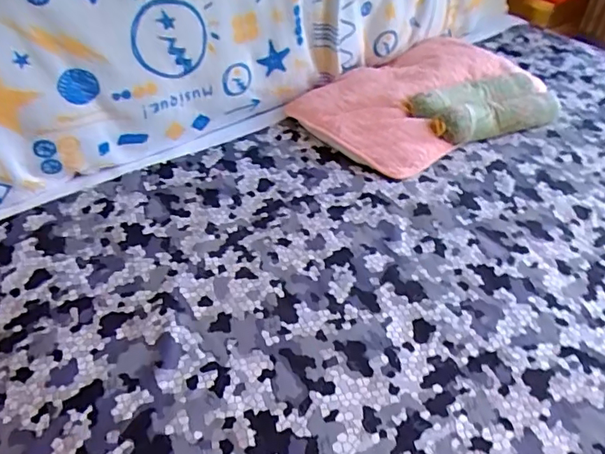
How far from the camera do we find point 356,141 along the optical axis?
3.943 ft

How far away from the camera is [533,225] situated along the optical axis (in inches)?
40.34

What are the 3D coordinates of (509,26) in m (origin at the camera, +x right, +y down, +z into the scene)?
(0.725, -0.704, 1.764)

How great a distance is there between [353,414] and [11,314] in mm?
592

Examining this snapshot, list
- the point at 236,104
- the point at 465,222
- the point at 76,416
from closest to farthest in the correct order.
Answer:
1. the point at 76,416
2. the point at 465,222
3. the point at 236,104

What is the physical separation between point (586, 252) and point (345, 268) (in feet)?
1.541

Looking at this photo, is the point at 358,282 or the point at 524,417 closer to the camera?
the point at 524,417

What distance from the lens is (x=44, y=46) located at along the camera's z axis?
36.50 inches

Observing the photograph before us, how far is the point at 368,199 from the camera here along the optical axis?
108.0cm

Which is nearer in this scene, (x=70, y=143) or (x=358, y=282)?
(x=358, y=282)

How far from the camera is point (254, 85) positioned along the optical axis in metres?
1.242

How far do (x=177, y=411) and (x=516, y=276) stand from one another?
628 millimetres

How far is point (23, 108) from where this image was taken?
955mm

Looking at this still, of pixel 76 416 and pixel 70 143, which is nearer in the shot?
pixel 76 416

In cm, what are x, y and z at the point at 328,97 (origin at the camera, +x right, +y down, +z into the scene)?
(6.4, -32.7, 127.3)

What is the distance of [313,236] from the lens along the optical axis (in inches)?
39.19

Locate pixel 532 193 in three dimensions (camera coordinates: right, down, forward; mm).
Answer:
(503, -73, 1102)

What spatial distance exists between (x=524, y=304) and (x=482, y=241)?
157 millimetres

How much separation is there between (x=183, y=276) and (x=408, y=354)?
0.412 metres

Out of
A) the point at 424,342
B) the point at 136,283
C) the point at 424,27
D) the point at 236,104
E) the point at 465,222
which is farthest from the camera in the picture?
the point at 424,27

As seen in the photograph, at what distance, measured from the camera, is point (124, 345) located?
79.7 cm

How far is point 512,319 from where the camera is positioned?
848 millimetres

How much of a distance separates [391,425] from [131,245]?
0.572 metres
